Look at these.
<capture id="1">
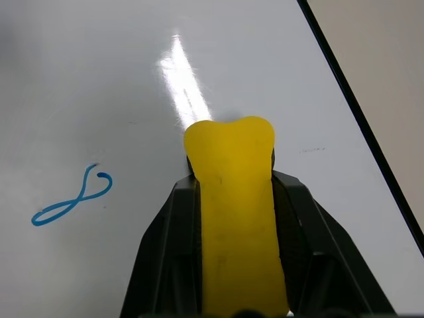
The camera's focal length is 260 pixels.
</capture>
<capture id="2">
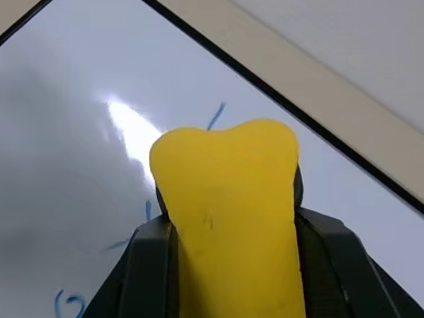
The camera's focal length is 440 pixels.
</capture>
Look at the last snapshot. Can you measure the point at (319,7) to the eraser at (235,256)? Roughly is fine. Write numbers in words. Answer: Eighteen centimetres
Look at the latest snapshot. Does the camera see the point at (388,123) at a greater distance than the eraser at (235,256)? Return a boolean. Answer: True
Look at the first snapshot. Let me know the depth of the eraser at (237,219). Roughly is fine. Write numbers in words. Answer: Eight centimetres
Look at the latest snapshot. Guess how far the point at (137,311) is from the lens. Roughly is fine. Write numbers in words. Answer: Six centimetres
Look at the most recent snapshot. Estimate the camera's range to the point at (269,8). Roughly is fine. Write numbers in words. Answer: Twenty-three centimetres
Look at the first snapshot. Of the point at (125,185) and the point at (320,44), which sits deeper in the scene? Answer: The point at (320,44)
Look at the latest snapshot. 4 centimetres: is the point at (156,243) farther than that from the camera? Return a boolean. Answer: True
